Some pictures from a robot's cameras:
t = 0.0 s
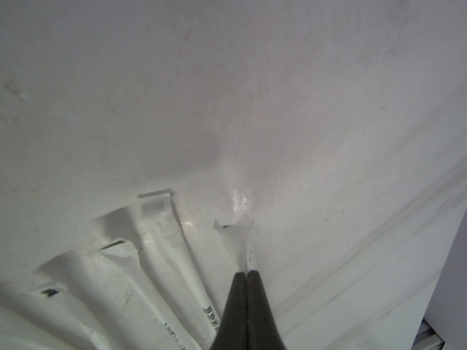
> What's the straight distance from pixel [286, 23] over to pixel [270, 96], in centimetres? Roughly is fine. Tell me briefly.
Approximately 3 cm.
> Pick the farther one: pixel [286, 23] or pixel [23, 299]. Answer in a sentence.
Pixel [23, 299] is the more distant one.
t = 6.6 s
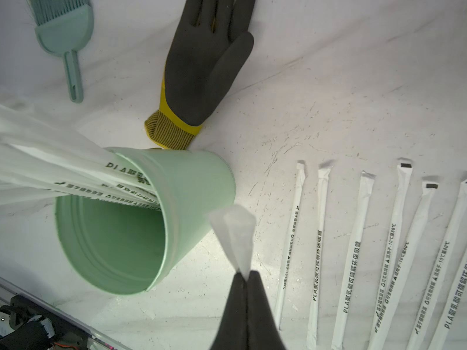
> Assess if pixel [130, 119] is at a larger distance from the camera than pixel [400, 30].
yep
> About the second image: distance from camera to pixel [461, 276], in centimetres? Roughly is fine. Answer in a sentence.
The camera is 21 cm from pixel [461, 276].
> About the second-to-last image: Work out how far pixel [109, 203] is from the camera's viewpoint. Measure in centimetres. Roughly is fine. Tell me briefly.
Close to 9 cm.
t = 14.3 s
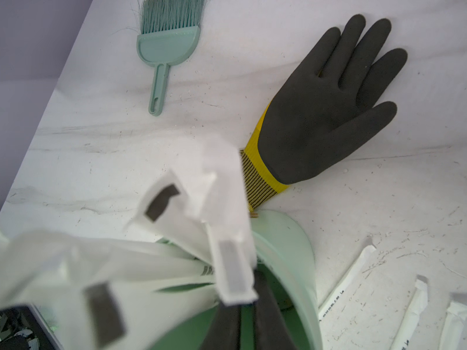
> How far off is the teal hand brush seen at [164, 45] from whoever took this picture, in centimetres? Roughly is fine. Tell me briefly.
Roughly 32 cm.
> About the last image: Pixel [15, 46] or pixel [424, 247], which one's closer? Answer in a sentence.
Pixel [424, 247] sits closer.
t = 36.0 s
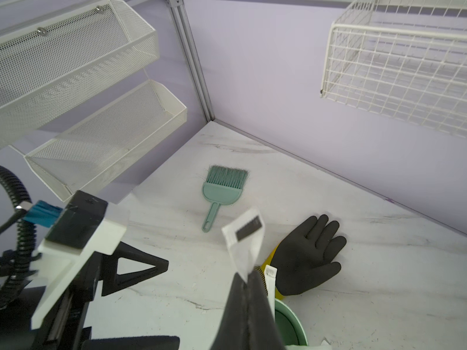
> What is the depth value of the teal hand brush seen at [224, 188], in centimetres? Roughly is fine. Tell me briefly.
Approximately 57 cm.
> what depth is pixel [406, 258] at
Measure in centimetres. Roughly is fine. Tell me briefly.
Close to 39 cm.
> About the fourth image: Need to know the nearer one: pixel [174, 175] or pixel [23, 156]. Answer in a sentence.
Pixel [23, 156] is closer.
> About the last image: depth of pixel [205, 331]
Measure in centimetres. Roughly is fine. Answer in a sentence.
Its depth is about 39 cm.
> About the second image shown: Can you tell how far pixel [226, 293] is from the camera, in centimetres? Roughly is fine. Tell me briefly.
Looks like 30 cm.
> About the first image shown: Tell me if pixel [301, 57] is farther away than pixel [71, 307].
nope
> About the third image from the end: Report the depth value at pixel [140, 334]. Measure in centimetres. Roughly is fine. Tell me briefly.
36 cm from the camera.
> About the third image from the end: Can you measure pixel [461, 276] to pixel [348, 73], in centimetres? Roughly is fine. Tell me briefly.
25 cm
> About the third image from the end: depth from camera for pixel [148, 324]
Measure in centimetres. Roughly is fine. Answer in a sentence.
I'd estimate 35 cm.
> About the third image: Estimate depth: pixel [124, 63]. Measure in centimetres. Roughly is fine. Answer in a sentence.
I'd say 36 cm.
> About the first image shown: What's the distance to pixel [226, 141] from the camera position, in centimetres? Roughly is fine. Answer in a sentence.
Pixel [226, 141] sits about 9 cm away.
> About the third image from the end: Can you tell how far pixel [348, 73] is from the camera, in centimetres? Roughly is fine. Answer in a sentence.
Pixel [348, 73] sits about 23 cm away.
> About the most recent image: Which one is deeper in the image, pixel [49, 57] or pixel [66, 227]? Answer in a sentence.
It would be pixel [49, 57].
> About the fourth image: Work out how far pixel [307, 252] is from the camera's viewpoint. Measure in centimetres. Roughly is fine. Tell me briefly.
Somewhere near 41 cm.
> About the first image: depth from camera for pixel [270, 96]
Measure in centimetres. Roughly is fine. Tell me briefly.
Close to 9 cm.
